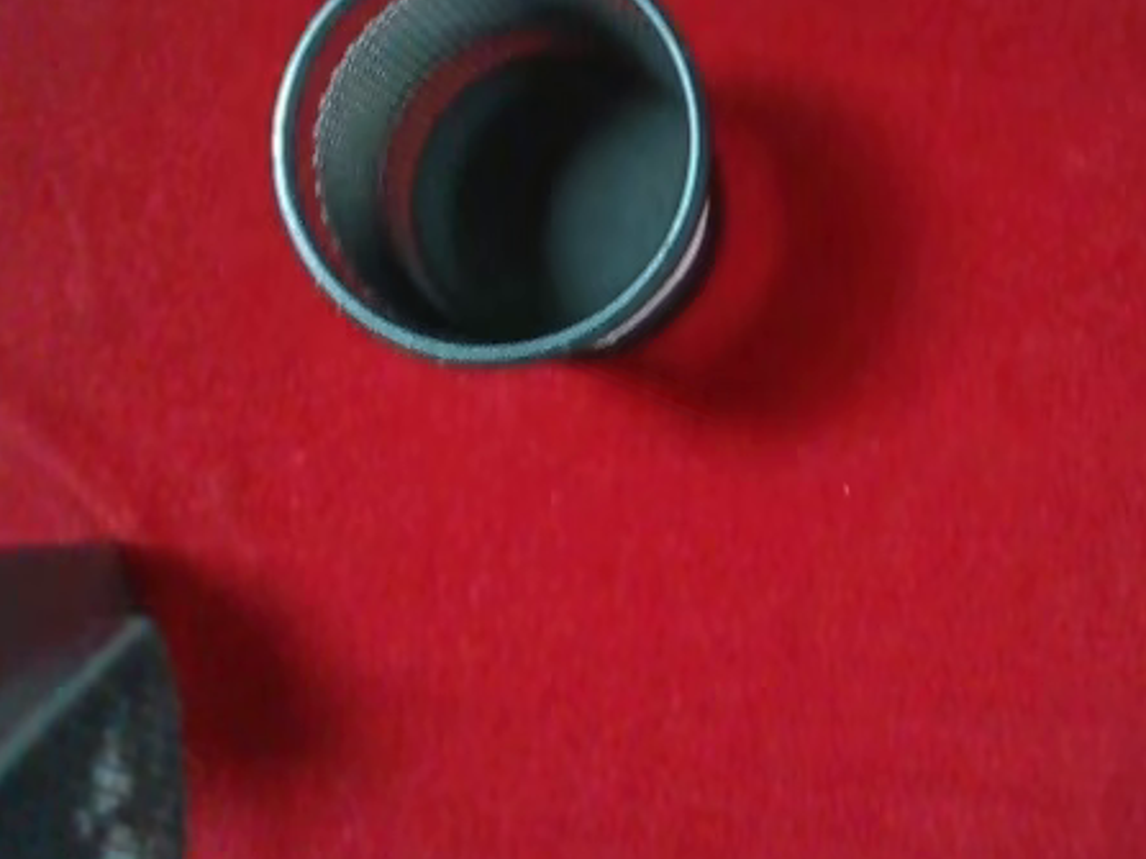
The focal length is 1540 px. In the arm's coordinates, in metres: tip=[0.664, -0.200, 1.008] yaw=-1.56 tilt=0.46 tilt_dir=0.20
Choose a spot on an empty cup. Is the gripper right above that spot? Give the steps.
Empty cup: at (498, 139)
Going straight down, the gripper lands at: (831, 514)
Offset right in the picture ≈ -0.085 m
Offset up in the picture ≈ 0.099 m
Picture right, in the arm's axes = (cos(yaw), sin(yaw)) = (cos(-1.56), sin(-1.56)) = (0.011, -1.000)
Picture up, in the arm's axes = (-sin(yaw), cos(yaw)) = (1.000, 0.011)
Move = offset right × picture right + offset up × picture up = -0.085 × (0.011, -1.000) + 0.099 × (1.000, 0.011) = (0.098, 0.086) m
Goal = tip + move = (0.664, -0.200) + (0.098, 0.086) = (0.762, -0.114) m
Distance to move = √(0.098² + 0.086²) = 0.130 m
Lined up (within 0.02 m)? 0.130 ≥ 0.02, so no
